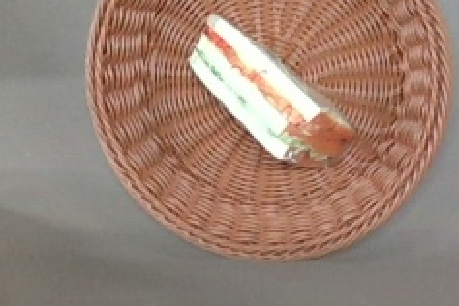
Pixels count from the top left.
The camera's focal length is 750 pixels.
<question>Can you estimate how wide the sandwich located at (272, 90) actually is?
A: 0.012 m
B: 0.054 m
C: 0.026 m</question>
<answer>B: 0.054 m</answer>
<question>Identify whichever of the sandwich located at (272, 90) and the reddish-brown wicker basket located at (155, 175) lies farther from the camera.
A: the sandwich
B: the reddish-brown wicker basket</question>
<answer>B: the reddish-brown wicker basket</answer>
